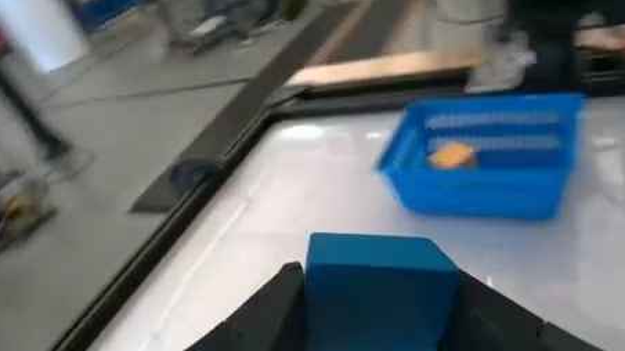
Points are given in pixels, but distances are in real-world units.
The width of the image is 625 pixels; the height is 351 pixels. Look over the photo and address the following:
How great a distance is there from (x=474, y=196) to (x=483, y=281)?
0.070m

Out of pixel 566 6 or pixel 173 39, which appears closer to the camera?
pixel 566 6

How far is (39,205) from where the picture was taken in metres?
2.802

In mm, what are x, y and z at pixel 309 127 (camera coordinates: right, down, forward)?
(-4, -63, 606)

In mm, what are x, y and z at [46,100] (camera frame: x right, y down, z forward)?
(-2733, -768, 4754)

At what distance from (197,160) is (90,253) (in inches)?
75.86

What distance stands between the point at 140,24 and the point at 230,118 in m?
3.603

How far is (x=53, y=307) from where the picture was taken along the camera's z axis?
1.942 metres

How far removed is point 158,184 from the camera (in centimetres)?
255.4

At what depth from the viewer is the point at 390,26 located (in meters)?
3.344

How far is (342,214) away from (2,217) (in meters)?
3.058

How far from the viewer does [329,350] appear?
9.8 cm

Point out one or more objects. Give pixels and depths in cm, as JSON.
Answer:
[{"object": "blue block", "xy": [376, 319], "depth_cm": 9.4}]

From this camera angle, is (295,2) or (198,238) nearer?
(198,238)

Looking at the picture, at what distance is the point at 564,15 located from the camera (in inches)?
17.04

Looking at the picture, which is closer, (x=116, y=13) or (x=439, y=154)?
(x=439, y=154)

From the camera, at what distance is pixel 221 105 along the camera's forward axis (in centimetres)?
319.7

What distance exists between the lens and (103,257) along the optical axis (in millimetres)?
2129
